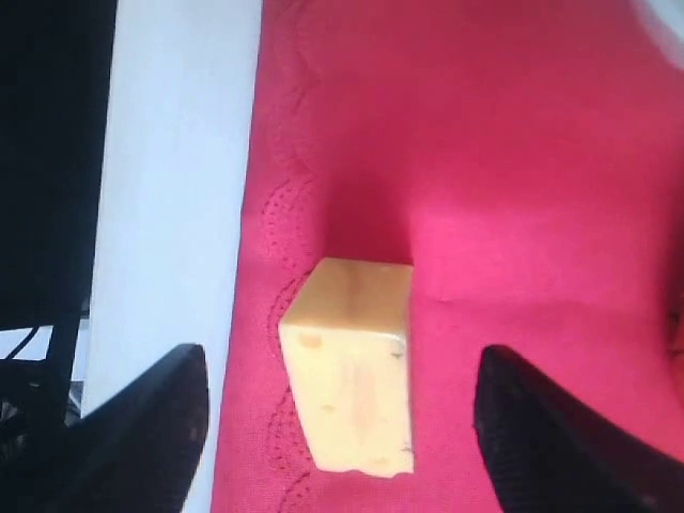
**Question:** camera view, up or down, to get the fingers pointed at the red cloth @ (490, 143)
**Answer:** up

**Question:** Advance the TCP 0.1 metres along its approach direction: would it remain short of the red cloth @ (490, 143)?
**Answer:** nope

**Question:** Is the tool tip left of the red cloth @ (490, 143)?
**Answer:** yep

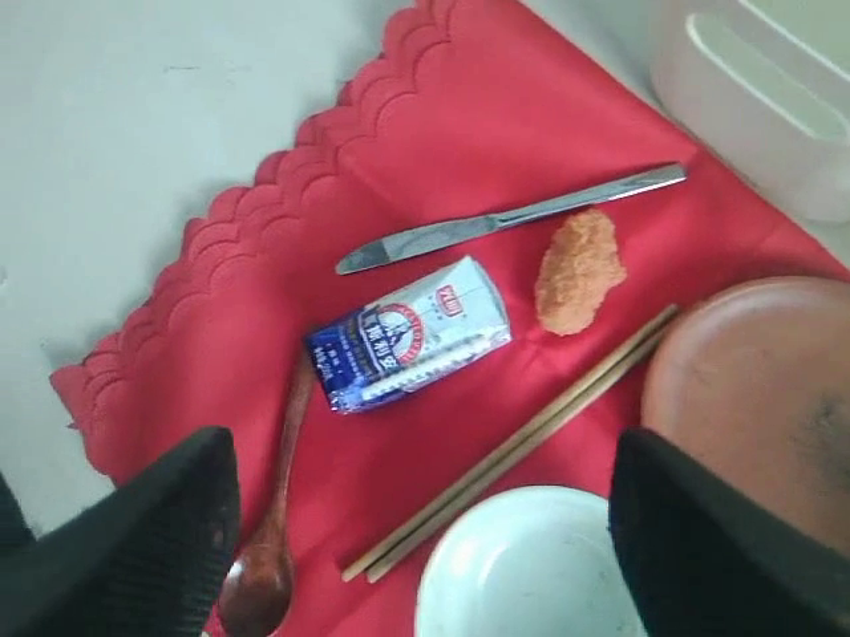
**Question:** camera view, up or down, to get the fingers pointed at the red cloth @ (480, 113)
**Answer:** up

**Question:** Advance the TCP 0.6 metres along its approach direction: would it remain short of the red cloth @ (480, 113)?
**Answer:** nope

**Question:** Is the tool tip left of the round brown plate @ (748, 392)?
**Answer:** yep

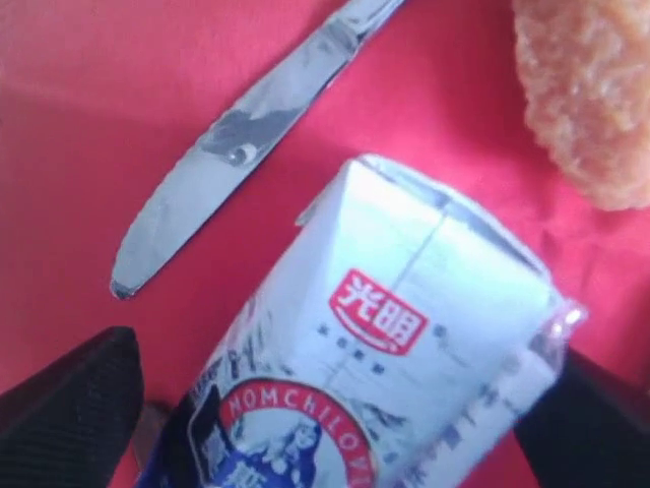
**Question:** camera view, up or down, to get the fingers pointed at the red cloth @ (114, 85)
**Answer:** up

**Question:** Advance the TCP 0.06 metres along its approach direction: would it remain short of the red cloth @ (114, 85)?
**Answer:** nope

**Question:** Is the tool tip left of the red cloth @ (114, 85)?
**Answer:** nope

